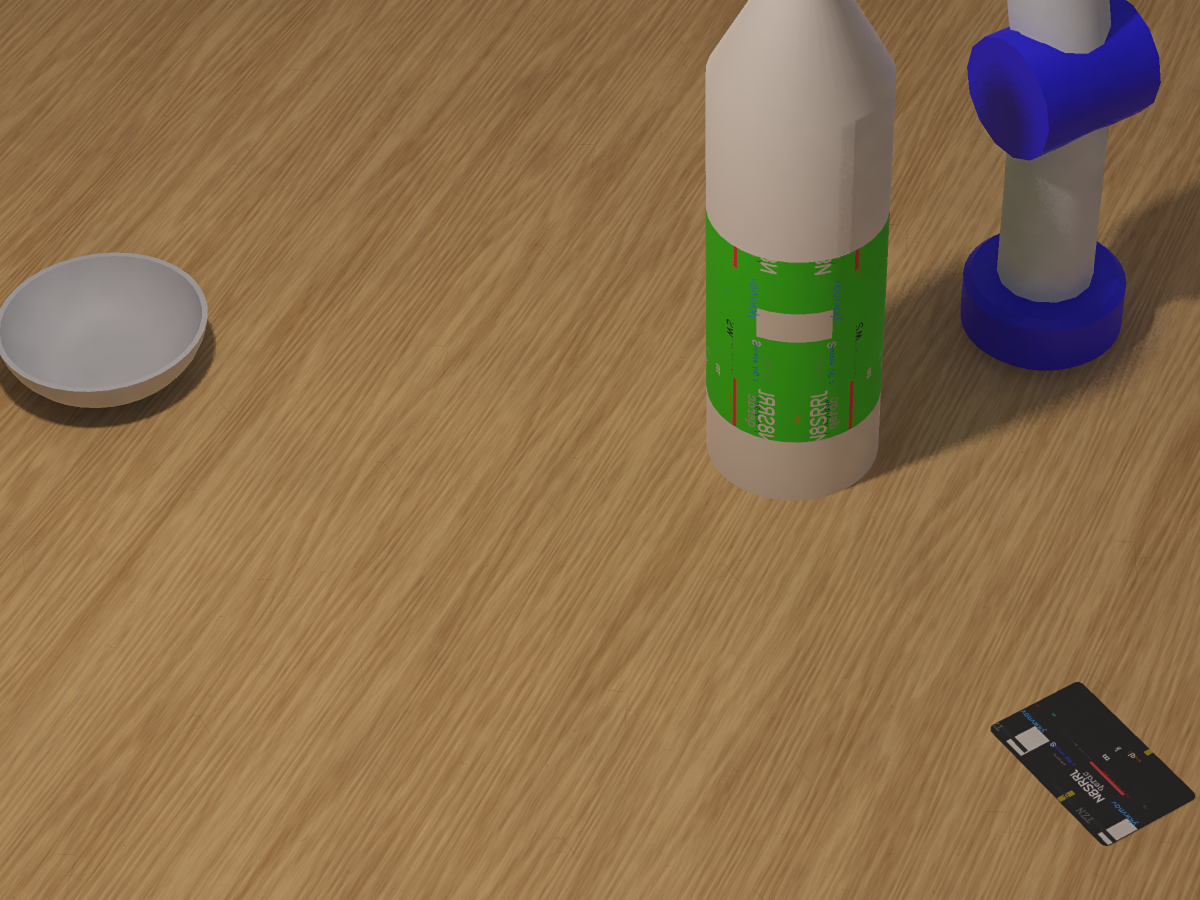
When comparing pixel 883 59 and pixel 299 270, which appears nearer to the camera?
pixel 883 59

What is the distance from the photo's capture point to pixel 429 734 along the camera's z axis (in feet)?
4.817

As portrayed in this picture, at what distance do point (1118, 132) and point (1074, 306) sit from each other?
20.1cm

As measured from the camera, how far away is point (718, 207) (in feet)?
4.847

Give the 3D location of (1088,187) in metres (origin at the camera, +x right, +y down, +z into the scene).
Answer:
(0.246, -0.132, 1.584)

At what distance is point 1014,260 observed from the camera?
1.622 meters

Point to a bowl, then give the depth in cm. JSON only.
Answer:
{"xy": [102, 328], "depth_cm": 168.0}

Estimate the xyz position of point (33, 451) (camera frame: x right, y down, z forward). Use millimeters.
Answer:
(-292, 1, 1617)

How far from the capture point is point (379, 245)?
173.2 centimetres

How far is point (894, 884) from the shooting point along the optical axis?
1.396 metres

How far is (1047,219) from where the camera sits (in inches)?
62.70

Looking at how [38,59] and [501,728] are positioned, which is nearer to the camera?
[501,728]

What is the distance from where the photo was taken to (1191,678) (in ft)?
4.863

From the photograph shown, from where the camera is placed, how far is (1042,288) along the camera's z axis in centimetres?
162.4

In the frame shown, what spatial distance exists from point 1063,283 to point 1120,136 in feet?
0.648

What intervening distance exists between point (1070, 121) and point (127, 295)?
0.512 meters

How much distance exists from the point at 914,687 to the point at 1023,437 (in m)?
0.185

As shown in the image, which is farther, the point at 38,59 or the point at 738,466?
the point at 38,59
